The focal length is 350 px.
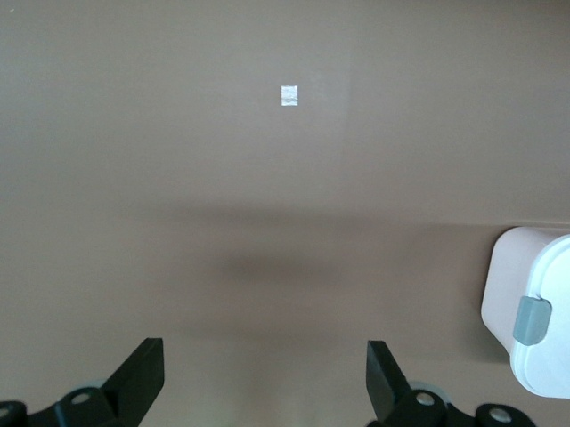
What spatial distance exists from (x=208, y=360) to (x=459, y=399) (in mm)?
483

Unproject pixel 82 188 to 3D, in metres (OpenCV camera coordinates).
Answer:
(-0.336, -0.048, 0.560)

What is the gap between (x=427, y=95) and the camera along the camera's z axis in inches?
20.77

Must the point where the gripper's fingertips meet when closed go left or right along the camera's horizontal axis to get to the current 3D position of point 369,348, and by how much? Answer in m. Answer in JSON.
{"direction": "right", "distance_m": 0.046}

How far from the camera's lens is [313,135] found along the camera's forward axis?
1.776 ft

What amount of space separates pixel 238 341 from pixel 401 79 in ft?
1.701

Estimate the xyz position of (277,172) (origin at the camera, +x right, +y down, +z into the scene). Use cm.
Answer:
(-1.7, -7.3, 55.4)

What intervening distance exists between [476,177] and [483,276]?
0.175 m

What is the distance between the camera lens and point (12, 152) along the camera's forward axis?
54.6 centimetres

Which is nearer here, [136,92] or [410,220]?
[136,92]

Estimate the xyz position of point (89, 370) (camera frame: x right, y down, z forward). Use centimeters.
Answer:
(-37.1, 28.7, 63.9)

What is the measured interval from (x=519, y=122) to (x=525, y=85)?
54 mm

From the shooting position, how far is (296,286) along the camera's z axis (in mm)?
601

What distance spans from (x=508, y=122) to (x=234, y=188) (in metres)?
0.446

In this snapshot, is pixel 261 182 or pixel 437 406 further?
pixel 261 182

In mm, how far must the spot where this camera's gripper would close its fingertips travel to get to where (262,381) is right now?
542

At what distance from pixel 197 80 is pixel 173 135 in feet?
0.302

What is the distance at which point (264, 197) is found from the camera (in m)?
0.564

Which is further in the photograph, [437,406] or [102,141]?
[102,141]

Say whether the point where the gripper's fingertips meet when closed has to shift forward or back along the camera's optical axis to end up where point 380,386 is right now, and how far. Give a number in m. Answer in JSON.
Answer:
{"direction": "back", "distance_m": 0.039}

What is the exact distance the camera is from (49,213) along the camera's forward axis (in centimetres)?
57.0

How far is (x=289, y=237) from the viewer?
58.0 centimetres

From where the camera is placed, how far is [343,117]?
1.754ft

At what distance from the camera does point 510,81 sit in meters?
0.523

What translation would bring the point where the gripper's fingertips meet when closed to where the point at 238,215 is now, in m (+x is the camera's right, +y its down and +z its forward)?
(-0.071, -0.065, 0.407)
